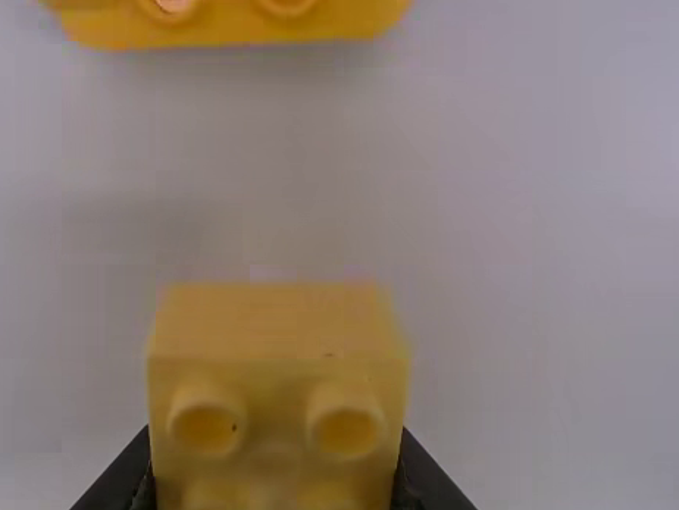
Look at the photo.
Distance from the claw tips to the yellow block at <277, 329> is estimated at 26 mm.
